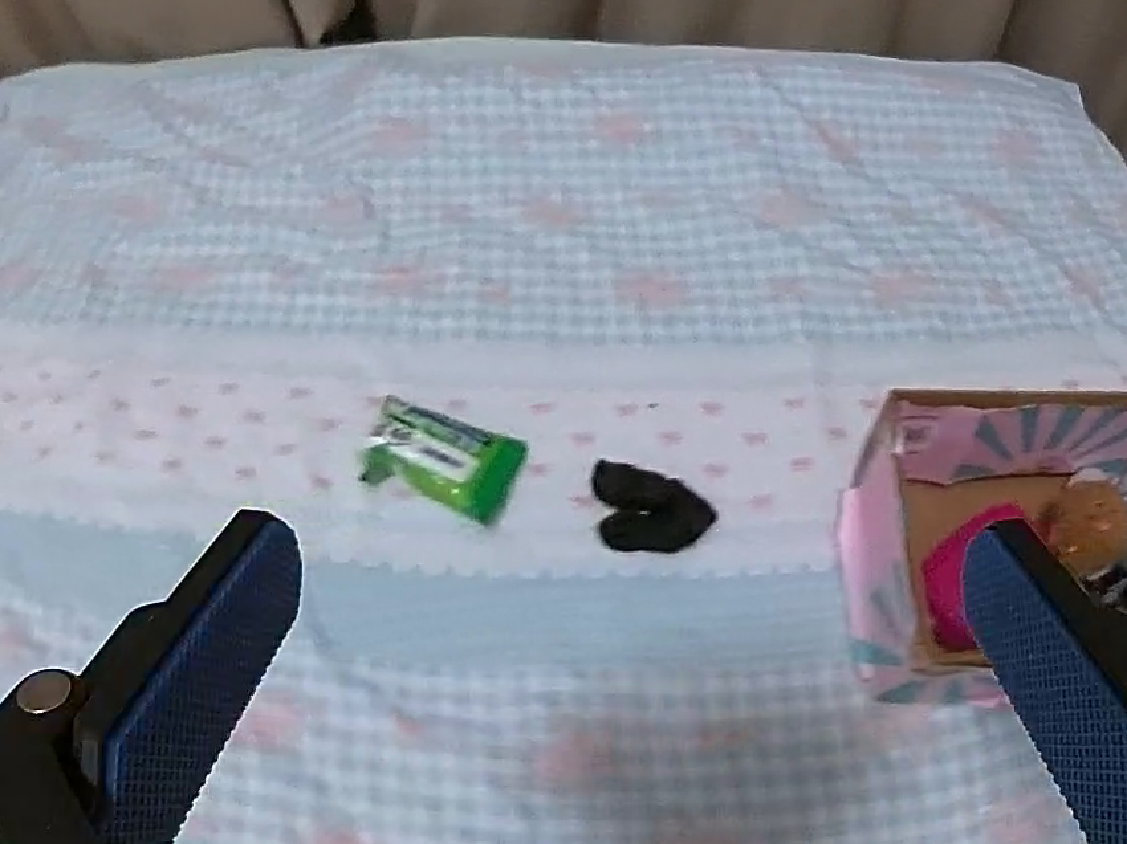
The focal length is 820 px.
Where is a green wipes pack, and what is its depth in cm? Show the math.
Location: (460, 465)
Edge pixels: (371, 436), (512, 486)
Apparent size = √((512 - 371)² + (486 - 436)²) = 150 px
True size ≈ 10.0 cm
Depth = focal length × true size / apparent size = 820 × 10.0 / 150 = 54.7 cm
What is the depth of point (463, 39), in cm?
83.7
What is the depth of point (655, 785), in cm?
41.7
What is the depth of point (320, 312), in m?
0.628
